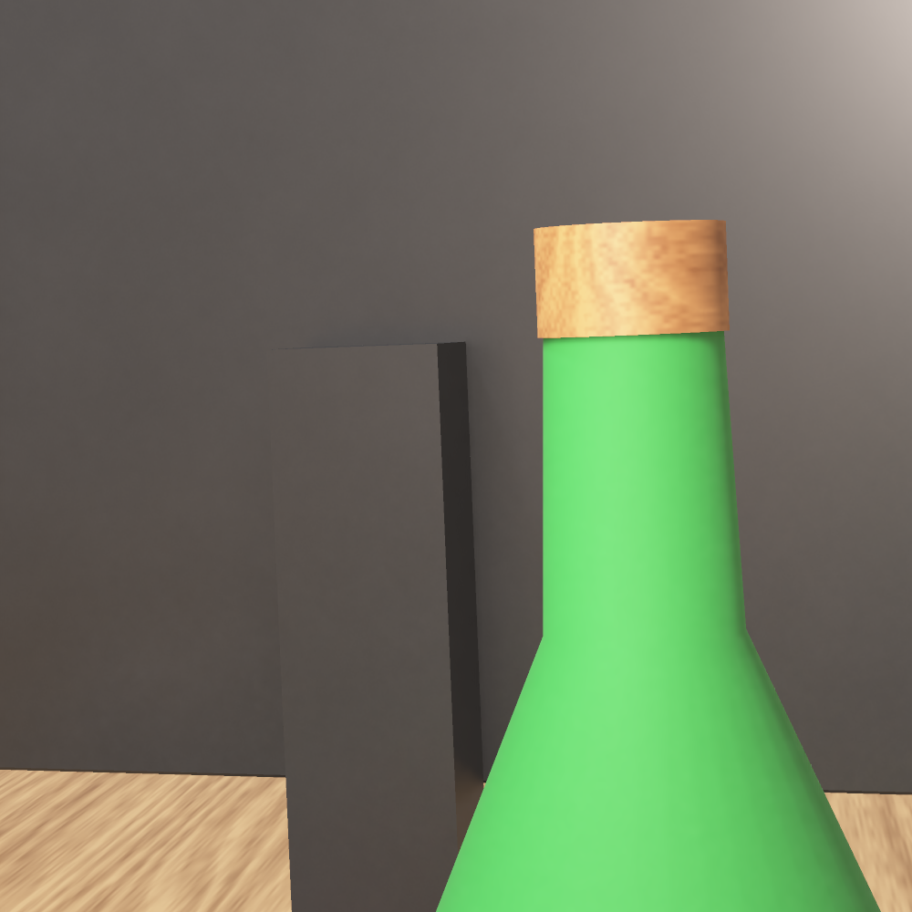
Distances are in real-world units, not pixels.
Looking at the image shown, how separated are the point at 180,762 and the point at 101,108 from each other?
0.211m

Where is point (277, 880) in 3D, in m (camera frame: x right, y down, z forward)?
(-0.092, 0.220, 1.296)

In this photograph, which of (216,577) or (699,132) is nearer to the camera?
(699,132)

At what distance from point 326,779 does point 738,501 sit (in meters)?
0.151

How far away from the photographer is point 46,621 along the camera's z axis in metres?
0.819

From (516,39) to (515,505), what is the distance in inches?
5.52

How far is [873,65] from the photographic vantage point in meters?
0.715

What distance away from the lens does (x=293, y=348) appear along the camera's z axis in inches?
29.75

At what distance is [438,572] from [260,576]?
7.5cm

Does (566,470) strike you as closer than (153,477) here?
Yes

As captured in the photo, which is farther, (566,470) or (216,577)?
(216,577)

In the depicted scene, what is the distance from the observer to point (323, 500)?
754 millimetres

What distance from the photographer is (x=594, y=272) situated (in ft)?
1.241

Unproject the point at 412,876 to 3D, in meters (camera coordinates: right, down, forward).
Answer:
(-0.013, 0.126, 0.752)

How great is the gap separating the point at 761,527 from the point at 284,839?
0.715 meters

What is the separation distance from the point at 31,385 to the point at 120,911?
0.494 metres

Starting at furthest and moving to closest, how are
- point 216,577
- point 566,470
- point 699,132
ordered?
point 216,577, point 699,132, point 566,470

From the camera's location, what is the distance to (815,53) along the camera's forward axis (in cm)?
72.0

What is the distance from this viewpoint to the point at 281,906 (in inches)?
48.71

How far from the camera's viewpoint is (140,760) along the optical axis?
2.659 ft

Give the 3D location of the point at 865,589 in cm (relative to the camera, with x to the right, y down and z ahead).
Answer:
(11.9, 3.9, 72.6)

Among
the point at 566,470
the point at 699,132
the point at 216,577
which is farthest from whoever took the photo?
the point at 216,577

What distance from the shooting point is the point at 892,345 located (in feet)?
2.357
